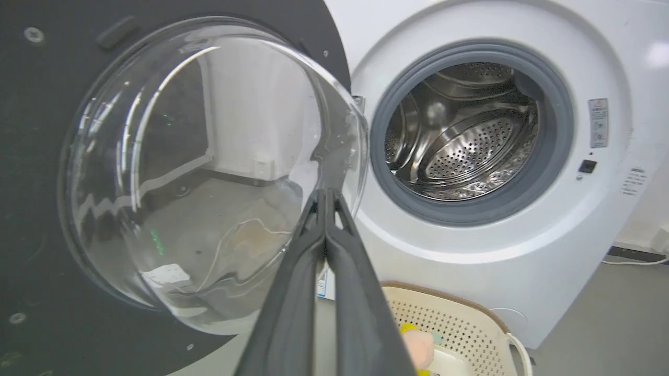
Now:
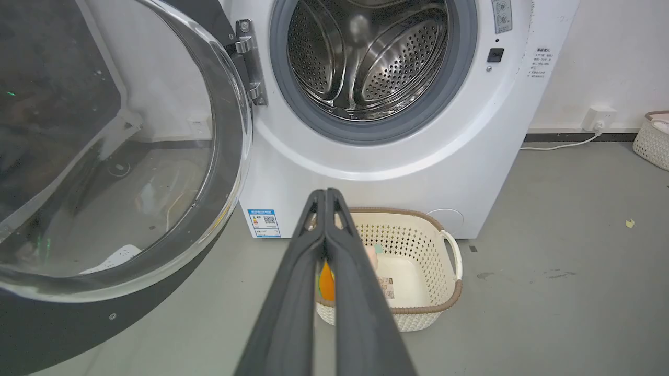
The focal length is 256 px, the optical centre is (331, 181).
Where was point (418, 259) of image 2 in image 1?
[471, 360]
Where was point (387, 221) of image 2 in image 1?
[443, 308]
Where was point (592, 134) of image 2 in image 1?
[663, 257]
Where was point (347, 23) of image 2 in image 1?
[425, 107]
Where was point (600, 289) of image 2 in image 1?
out of view
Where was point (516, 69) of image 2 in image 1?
[607, 183]
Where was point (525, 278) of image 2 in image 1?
out of view
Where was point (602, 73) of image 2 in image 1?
out of view
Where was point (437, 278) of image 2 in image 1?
out of view
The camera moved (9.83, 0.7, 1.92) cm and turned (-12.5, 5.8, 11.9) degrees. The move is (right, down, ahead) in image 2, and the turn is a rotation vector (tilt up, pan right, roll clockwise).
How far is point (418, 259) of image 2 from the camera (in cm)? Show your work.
Same point in image 1: (471, 360)
Lens distortion: too large to triangulate
Depth ≈ 63.0 cm
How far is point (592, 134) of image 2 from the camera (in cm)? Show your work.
Same point in image 1: (663, 257)
Lens distortion: too large to triangulate
Depth ≈ 101.0 cm
